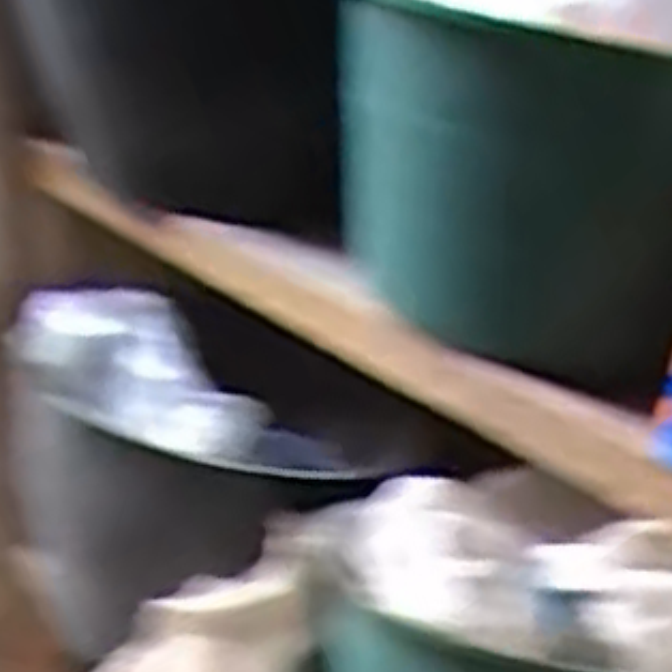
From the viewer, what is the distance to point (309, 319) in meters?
0.772

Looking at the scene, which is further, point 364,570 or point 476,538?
point 364,570

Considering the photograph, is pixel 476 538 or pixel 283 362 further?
pixel 283 362

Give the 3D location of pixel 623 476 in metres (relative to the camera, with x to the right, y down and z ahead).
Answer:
(0.128, 0.062, 0.602)

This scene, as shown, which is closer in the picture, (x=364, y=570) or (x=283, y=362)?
(x=364, y=570)

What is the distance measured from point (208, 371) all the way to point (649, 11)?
1.734 feet

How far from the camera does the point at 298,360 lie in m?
0.994

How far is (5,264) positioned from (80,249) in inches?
2.43

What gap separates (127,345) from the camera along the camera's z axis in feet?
3.011

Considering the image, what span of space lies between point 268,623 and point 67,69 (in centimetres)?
34.2

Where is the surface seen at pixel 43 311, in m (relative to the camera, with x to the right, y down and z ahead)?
(-0.193, -0.015, 0.929)

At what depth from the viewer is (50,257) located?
1117 millimetres

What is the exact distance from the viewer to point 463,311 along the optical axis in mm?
717

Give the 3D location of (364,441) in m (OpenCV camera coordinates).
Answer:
(0.022, 0.082, 1.062)

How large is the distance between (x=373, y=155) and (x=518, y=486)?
0.687 feet

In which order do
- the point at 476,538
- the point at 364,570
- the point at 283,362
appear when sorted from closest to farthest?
the point at 476,538
the point at 364,570
the point at 283,362

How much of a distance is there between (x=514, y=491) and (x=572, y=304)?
0.132 metres

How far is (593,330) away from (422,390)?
0.308 feet

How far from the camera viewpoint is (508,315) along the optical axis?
69.9cm

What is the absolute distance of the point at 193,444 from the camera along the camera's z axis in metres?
0.884

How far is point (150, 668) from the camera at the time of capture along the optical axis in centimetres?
80.3

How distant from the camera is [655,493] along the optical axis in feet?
1.883

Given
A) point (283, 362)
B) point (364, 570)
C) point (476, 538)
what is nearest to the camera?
point (476, 538)
